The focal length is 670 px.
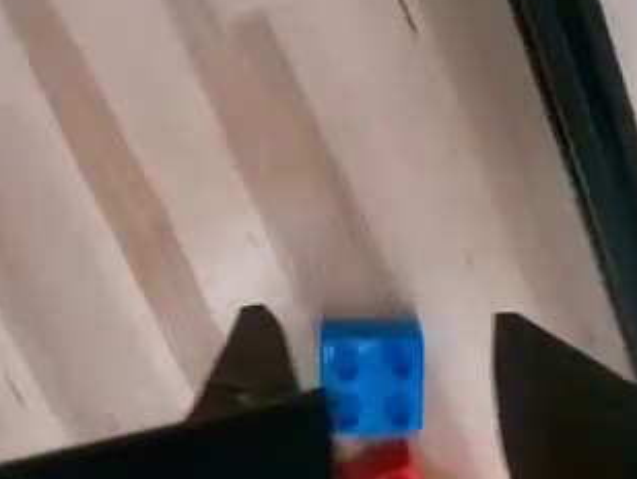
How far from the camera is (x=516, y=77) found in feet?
0.67

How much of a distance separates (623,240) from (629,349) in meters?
0.04

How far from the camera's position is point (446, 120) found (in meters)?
0.21

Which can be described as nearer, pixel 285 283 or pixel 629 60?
pixel 629 60

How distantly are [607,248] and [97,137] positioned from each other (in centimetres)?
16.3

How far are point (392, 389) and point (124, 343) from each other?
8.7 cm

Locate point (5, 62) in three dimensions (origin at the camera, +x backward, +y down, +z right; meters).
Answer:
(-0.206, -0.052, -0.090)

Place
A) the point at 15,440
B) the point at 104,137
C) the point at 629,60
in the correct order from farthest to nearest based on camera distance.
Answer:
the point at 15,440 > the point at 104,137 > the point at 629,60

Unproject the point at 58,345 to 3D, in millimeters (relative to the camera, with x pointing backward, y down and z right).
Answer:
(-225, 34, -81)

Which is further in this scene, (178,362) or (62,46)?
(178,362)

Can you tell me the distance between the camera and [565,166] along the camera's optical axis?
20.9 centimetres

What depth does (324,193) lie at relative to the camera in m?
0.21

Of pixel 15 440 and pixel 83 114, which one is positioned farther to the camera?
pixel 15 440

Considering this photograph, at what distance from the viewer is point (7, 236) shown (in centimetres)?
21.7

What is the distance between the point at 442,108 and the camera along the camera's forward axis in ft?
0.68

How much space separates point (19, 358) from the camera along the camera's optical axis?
0.23m

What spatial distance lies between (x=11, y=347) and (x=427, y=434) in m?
0.14

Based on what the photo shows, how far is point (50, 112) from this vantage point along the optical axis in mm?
209

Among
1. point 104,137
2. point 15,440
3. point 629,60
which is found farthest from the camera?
point 15,440

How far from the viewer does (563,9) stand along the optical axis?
0.606 feet

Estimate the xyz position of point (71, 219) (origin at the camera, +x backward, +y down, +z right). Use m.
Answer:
(-0.216, -0.006, -0.075)

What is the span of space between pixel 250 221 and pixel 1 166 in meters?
0.07

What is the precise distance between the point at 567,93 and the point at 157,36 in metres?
0.12
